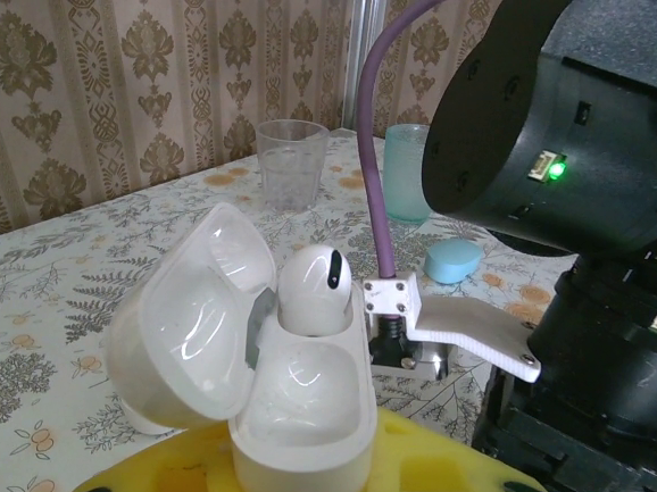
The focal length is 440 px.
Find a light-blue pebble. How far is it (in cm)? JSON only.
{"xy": [451, 261], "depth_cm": 40.4}
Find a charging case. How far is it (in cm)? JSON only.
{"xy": [306, 426], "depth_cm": 6.3}
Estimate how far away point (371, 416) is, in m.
0.063
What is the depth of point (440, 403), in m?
0.298
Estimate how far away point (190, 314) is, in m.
0.065
